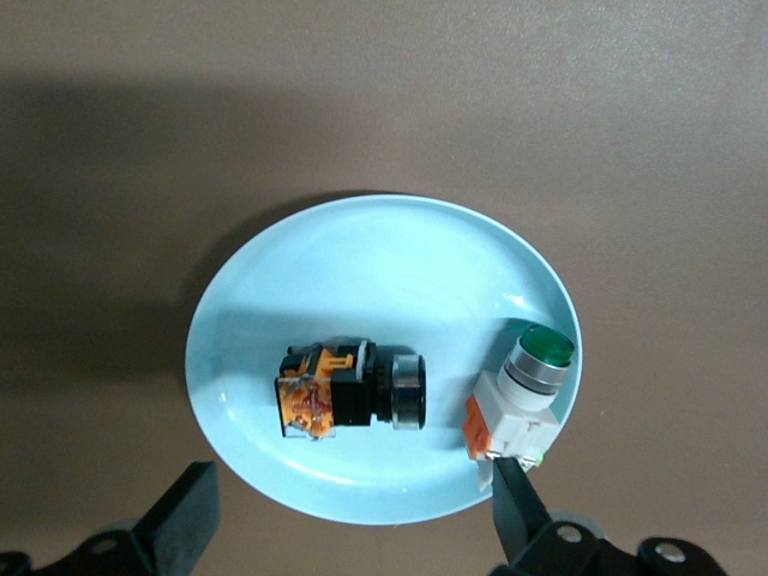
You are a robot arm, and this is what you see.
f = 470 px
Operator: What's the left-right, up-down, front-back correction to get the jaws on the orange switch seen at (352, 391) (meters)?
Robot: Left 0.005 m / up 0.016 m / forward 0.041 m
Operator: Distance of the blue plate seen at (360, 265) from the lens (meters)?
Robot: 0.210 m
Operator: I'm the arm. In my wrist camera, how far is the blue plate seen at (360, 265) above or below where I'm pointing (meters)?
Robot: Up 0.070 m
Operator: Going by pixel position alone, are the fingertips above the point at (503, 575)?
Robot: Yes
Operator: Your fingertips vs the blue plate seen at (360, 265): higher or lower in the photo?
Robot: Lower
